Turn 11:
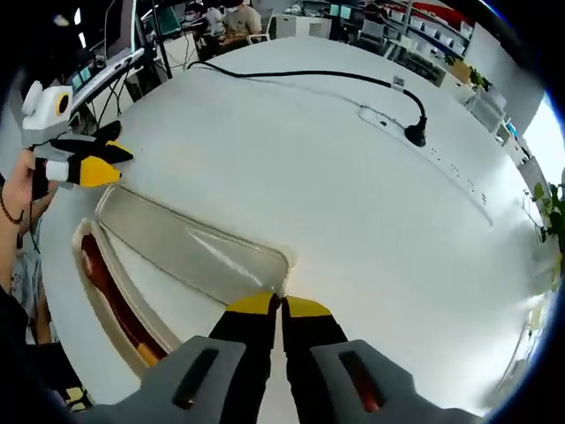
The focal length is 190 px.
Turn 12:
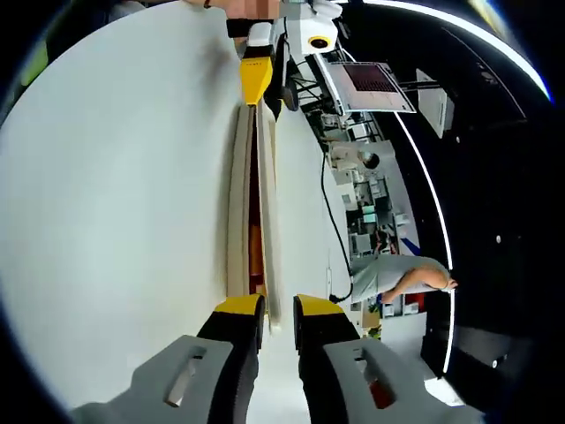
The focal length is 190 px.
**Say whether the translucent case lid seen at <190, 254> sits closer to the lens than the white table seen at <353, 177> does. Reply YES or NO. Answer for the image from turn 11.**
YES

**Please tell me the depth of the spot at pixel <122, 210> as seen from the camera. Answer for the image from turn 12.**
7.5 cm

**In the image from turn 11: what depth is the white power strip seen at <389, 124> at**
21.9 cm

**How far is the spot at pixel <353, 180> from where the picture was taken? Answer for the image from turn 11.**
17.1 cm

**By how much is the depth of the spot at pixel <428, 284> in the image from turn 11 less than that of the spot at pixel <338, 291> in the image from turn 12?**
46.4 cm

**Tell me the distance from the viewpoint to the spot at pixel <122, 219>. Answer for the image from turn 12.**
7.4 cm

